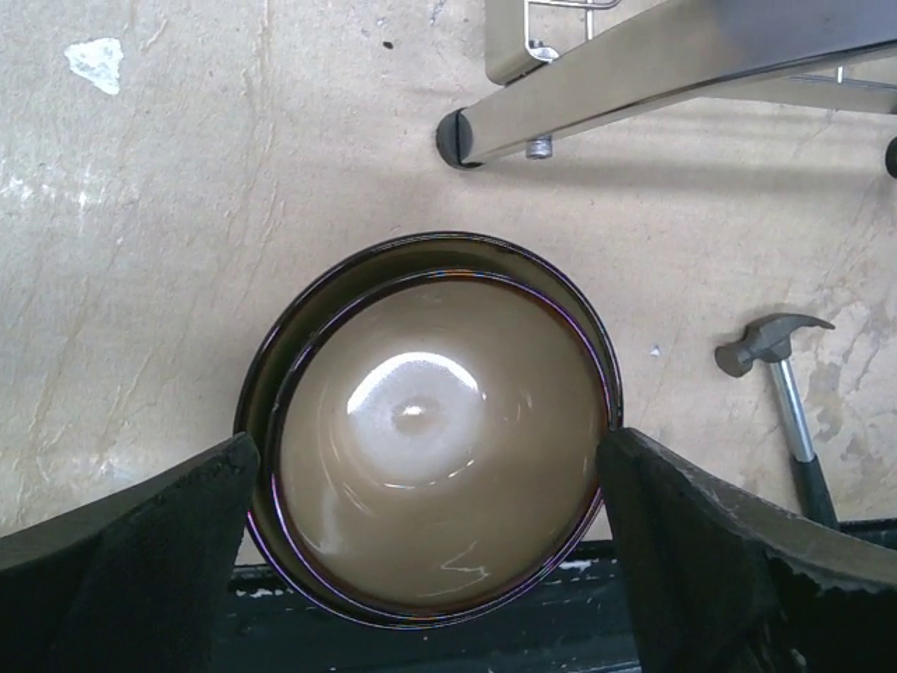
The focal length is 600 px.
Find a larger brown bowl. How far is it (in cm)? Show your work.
Location: (425, 276)
Endpoints: (403, 237), (457, 620)
Size in pixels = √((457 − 403)² + (620 − 237)²) = 387 px
True size ≈ 12.2 cm
Depth = focal length × true size / size in pixels = 600 × 12.2 / 387 = 18.9 cm
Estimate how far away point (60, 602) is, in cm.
7.8
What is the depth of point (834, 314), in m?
0.336
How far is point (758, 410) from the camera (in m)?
0.326
